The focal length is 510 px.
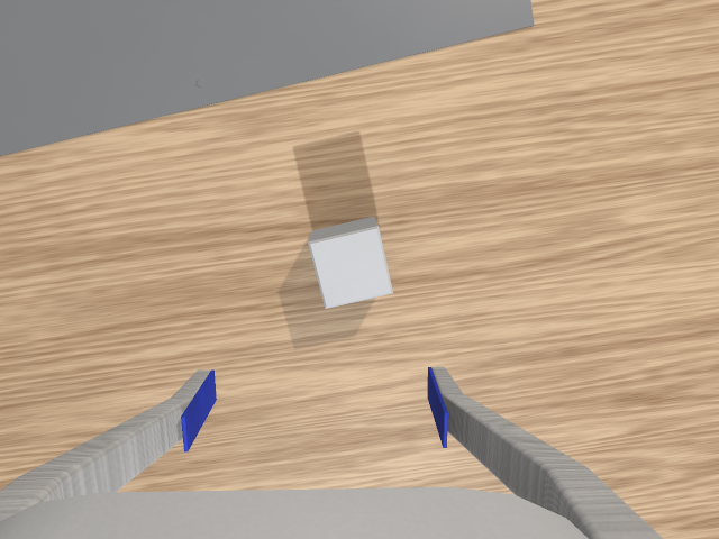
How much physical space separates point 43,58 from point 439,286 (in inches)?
9.75

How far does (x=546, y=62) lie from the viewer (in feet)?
0.901

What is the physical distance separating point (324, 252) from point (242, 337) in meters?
0.088

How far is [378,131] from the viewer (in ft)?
0.921

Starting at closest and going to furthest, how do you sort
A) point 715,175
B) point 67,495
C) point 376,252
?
1. point 67,495
2. point 376,252
3. point 715,175

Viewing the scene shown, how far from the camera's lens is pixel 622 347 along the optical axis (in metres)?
0.316

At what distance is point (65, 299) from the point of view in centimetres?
29.9

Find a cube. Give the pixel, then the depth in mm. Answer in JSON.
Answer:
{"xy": [349, 262], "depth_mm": 260}

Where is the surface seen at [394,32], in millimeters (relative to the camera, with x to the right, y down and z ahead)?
(19, -125, 268)

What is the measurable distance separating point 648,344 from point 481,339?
105mm

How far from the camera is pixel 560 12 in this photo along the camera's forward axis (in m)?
0.269

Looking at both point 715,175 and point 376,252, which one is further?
point 715,175

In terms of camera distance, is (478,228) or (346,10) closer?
(346,10)

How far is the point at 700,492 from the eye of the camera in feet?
1.127

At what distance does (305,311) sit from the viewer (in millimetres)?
305

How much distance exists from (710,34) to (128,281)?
1.151 feet

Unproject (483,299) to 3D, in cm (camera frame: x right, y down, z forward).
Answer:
(7.5, 1.8, 30.6)

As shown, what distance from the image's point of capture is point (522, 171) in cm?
28.8
